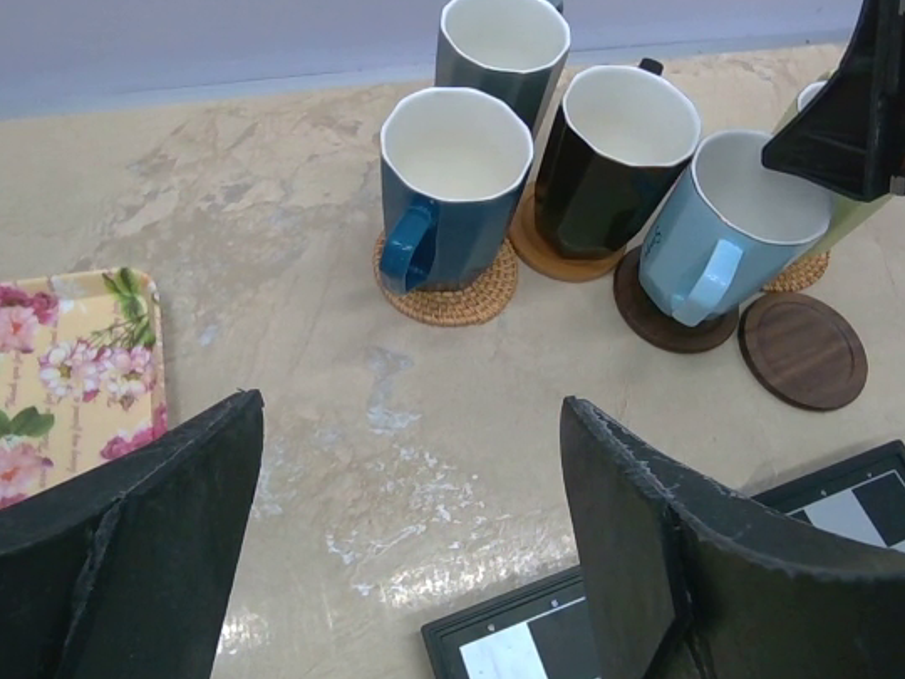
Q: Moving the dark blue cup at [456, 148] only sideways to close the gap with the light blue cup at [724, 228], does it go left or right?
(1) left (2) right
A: 2
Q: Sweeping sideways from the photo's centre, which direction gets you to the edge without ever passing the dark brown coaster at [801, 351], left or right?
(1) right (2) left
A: 2
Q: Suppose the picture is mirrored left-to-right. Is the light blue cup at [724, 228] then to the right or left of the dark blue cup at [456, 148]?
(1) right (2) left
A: 2
